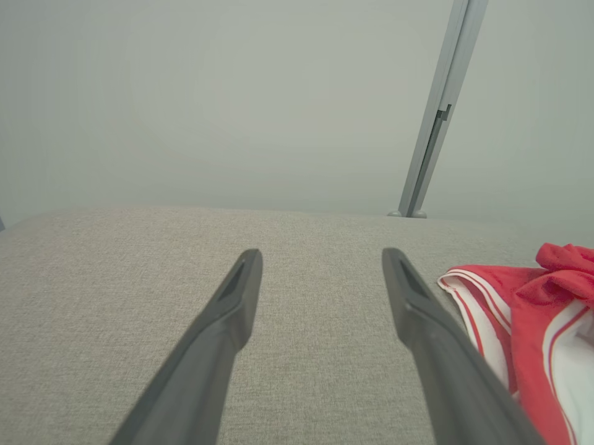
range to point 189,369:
0.064 meters
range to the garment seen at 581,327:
0.224 meters
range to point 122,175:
0.709 meters
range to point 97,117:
0.649 meters
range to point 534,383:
0.177 meters
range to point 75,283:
0.282 meters
